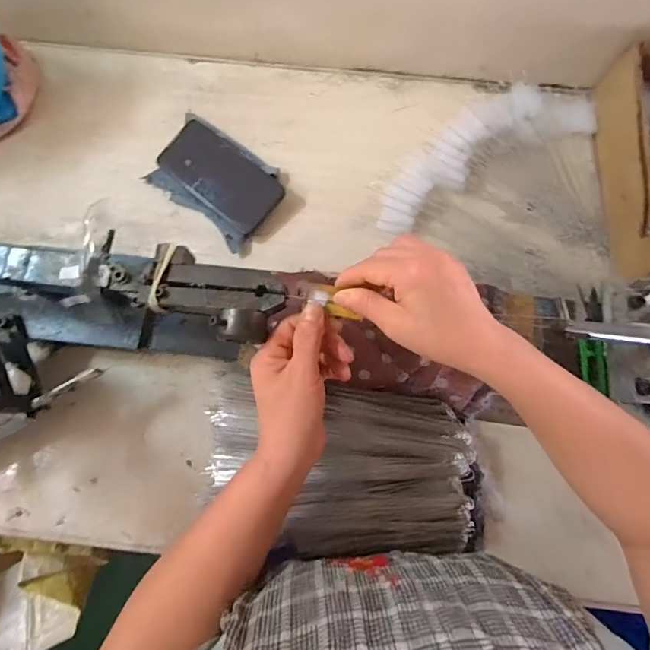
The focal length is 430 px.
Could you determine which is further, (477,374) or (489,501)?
(489,501)

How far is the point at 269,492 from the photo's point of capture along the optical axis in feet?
1.061

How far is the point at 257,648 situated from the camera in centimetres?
26.4

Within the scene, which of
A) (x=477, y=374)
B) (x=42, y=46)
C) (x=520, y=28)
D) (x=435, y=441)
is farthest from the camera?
(x=42, y=46)

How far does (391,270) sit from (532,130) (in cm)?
37.8

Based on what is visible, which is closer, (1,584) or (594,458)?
(594,458)

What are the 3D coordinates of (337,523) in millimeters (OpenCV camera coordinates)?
(12, 189, 441)

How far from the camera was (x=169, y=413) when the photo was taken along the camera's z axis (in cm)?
49.8

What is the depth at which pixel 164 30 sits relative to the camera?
1.792ft

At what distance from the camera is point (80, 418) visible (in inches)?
19.55

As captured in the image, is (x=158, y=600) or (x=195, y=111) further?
(x=195, y=111)

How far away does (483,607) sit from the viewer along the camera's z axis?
0.281 metres

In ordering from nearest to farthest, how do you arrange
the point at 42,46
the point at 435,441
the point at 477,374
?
the point at 477,374, the point at 435,441, the point at 42,46

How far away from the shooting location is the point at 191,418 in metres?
0.489

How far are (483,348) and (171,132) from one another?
488 millimetres

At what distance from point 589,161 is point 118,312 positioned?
59.8 centimetres

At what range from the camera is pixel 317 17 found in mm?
521

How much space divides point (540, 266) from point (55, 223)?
0.593 metres

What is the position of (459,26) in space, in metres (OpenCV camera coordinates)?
(0.169, -0.376, 0.512)

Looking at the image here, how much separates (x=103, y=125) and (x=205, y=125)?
14.7cm

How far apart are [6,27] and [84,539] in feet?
2.096

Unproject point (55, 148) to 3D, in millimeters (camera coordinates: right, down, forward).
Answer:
(-347, -228, 539)

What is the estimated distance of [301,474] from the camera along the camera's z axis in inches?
12.99
